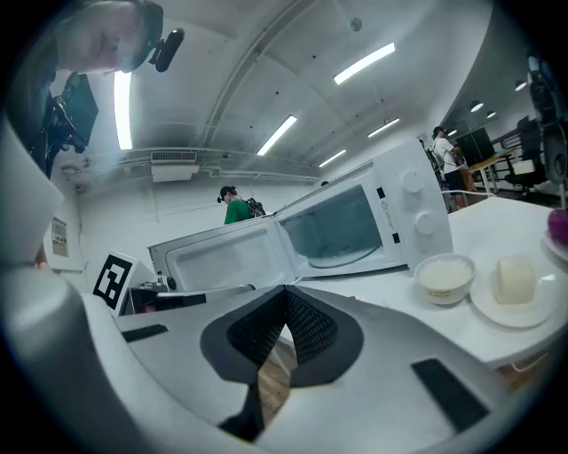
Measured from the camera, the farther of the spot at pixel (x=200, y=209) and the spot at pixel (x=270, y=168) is the spot at pixel (x=270, y=168).
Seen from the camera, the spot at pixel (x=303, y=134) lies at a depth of 3.95m.
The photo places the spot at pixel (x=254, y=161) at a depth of 3.93m.
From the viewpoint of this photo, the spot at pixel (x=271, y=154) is 4.37m away.
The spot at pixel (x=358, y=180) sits 0.27m from the camera.
